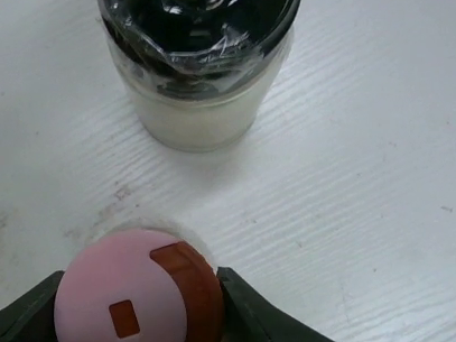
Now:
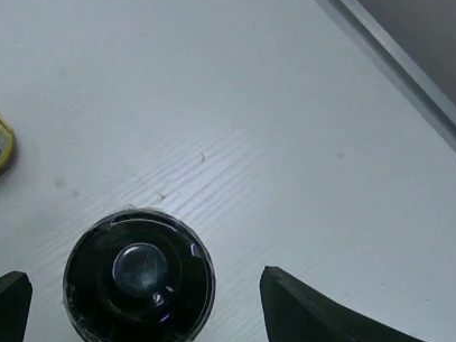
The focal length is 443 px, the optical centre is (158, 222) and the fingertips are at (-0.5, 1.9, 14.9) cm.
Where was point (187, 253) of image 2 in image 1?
out of view
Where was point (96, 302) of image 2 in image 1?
out of view
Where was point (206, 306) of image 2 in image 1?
[282, 17]
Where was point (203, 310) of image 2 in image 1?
[278, 19]
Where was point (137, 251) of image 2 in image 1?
out of view
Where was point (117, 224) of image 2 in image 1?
out of view
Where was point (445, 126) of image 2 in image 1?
out of view
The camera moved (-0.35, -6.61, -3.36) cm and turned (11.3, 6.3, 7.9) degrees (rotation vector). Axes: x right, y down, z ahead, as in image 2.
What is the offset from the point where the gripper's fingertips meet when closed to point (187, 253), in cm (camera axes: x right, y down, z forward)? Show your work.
Same point in image 1: out of view, so can't triangulate
Estimated depth ≈ 16.1 cm
Right of the camera = (x - centre x) * depth / focal length = (187 - 158) * 16.1 / 443 = 1.1 cm
Down from the camera = (y - centre y) * depth / focal length = (253 - 222) * 16.1 / 443 = 1.1 cm
From the fingertips = (right, down, depth) - fingertips = (1.1, 1.1, 16.1) - (-0.5, 1.9, 14.9) = (1.6, -0.8, 1.2) cm
Is that point where the fingertips would close? maybe
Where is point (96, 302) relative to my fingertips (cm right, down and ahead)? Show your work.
Same point in image 1: out of view, so can't triangulate
Estimated depth ≈ 15.6 cm
Right of the camera = (x - centre x) * depth / focal length = (96 - 158) * 15.6 / 443 = -2.2 cm
Down from the camera = (y - centre y) * depth / focal length = (302 - 222) * 15.6 / 443 = 2.8 cm
From the fingertips = (right, down, depth) - fingertips = (-2.2, 2.8, 15.6) - (-0.5, 1.9, 14.9) = (-1.7, 0.9, 0.7) cm
Is that point where the fingertips would close? maybe
